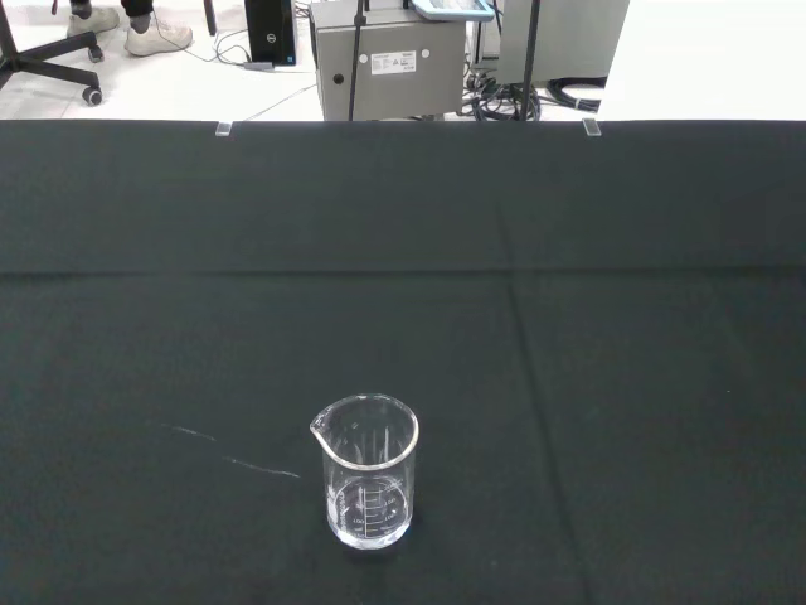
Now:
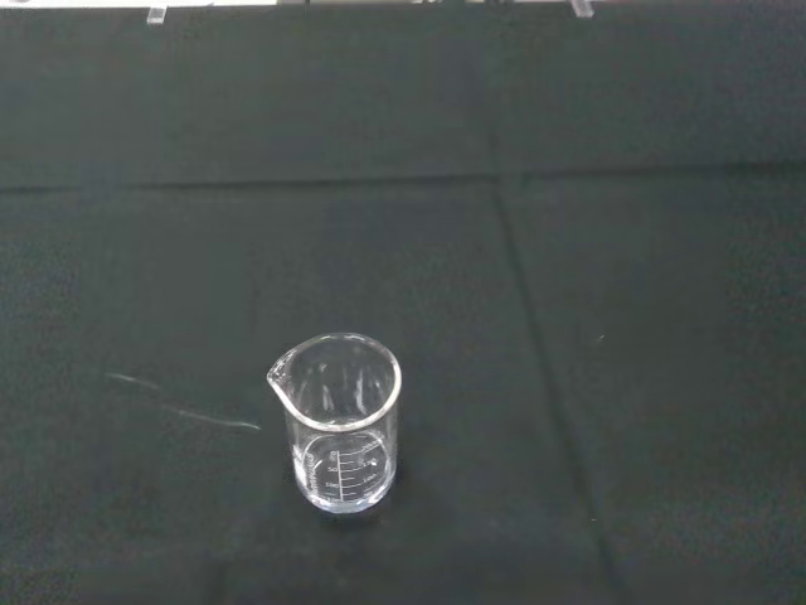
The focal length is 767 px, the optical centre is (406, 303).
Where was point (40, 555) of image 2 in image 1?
[113, 573]
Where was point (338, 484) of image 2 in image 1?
[363, 520]
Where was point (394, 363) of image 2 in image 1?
[414, 418]
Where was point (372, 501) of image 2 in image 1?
[391, 539]
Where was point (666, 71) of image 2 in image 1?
[664, 184]
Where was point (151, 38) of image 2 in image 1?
[221, 148]
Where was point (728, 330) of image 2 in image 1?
[708, 409]
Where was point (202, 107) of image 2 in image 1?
[260, 207]
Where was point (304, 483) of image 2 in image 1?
[334, 521]
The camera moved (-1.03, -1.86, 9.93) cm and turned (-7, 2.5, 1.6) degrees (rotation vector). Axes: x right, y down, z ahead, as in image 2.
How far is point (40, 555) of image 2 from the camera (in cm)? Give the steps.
Match in image 1: (113, 573)
Lens distortion: small
With the camera's turn undone = (113, 573) rotated by (7, -2.5, -1.6) degrees = (91, 483)
Shift in y = 483 - 555 = -72 px
Pixels from centre = 483 - 303 = 180 px
Depth = (focal length * move down - pixels from centre * move ahead) / shift = (767 * (-1.86) - 180 * 9.93) / (-72) = (-1426.62 - 1787.4) / (-72) = -3214.02 / (-72) = 44.6 cm
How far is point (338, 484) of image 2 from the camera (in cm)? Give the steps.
Match in image 1: (363, 520)
Lens distortion: small
With the camera's turn undone = (363, 520) rotated by (7, -2.5, -1.6) degrees = (336, 424)
Shift in y = 424 - 484 = -60 px
Pixels from centre = 424 - 303 = 121 px
Depth = (focal length * move down - pixels from centre * move ahead) / shift = (767 * (-1.86) - 121 * 9.93) / (-60) = (-1426.62 - 1201.53) / (-60) = -2628.15 / (-60) = 43.8 cm
